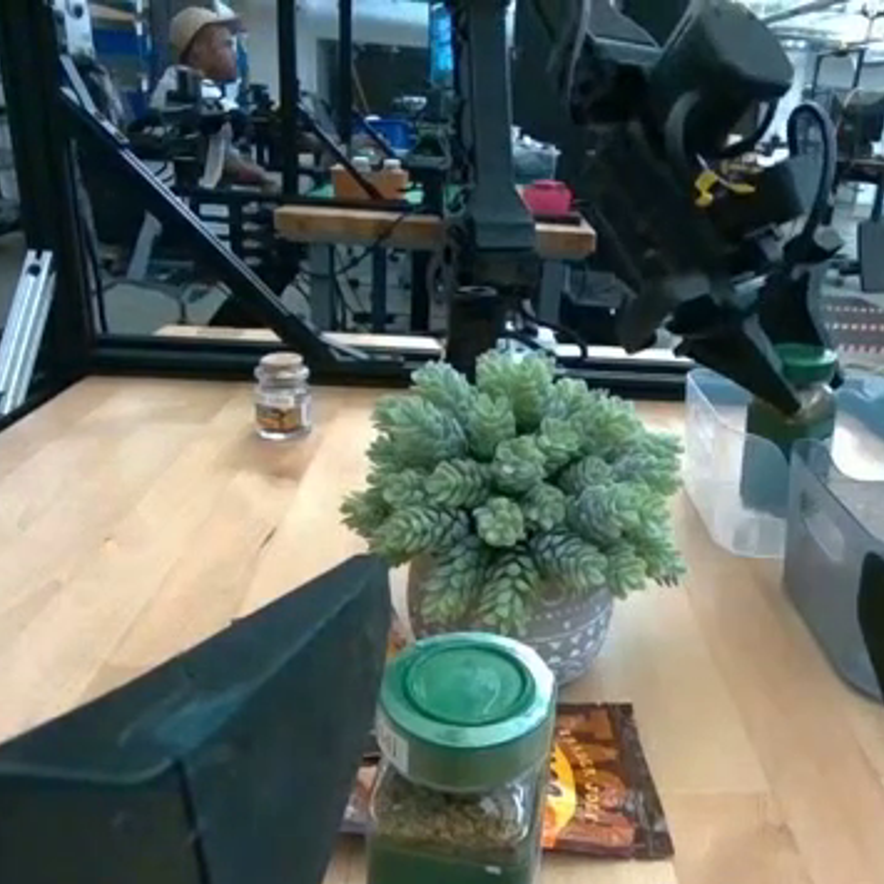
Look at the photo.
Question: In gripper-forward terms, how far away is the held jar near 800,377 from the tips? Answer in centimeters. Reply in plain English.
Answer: Measured along the approach axis, the fingertips are short of the held jar near 800,377 by 37.2 centimeters.

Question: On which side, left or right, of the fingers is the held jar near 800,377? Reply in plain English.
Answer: For alignment with the held jar near 800,377, the direction of travel is right.

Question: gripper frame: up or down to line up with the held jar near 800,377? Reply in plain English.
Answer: In gripper coordinates, pointing straight at the held jar near 800,377 requires the gripper to move down.

